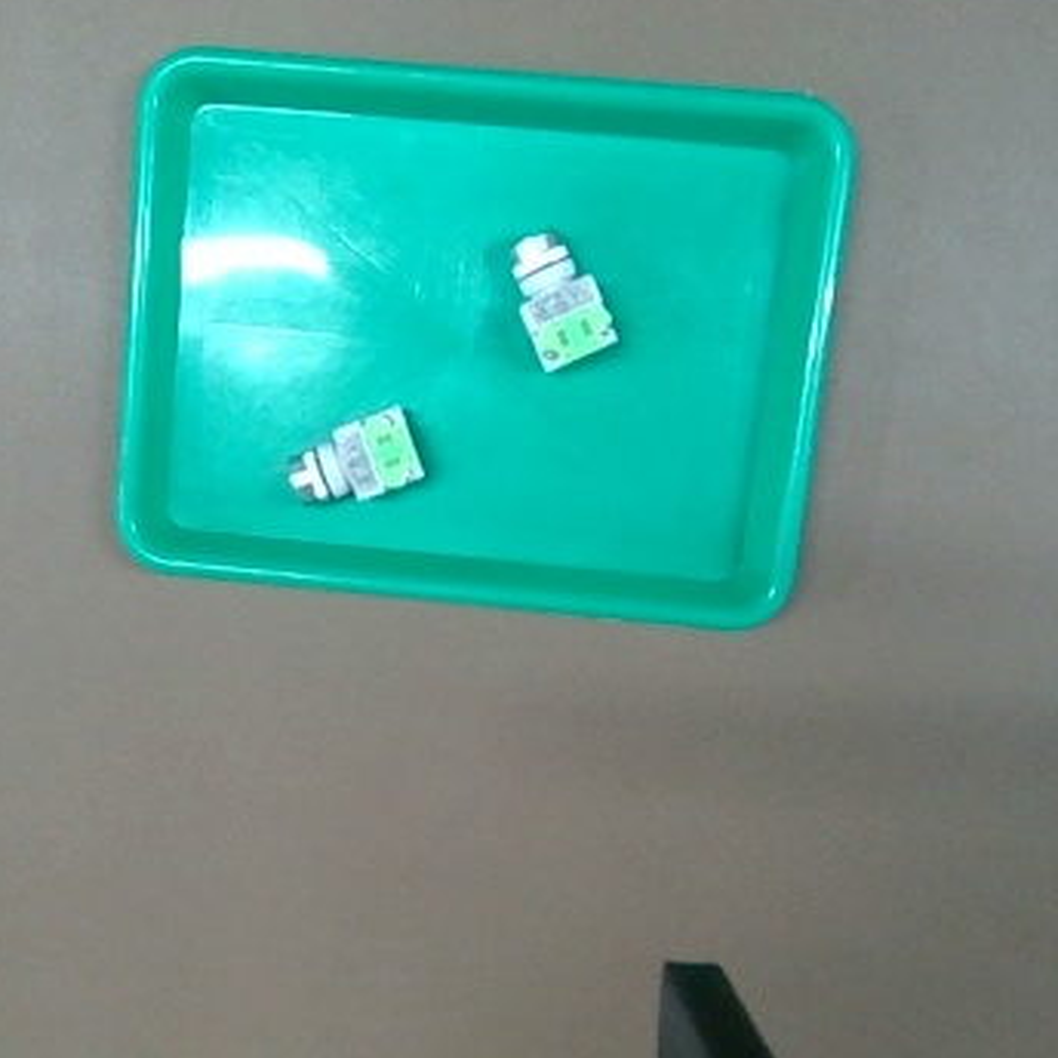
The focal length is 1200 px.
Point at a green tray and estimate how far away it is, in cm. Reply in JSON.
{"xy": [336, 207], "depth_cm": 59.1}
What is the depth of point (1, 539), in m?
0.632
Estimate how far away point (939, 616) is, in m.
0.607
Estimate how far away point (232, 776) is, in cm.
64.6
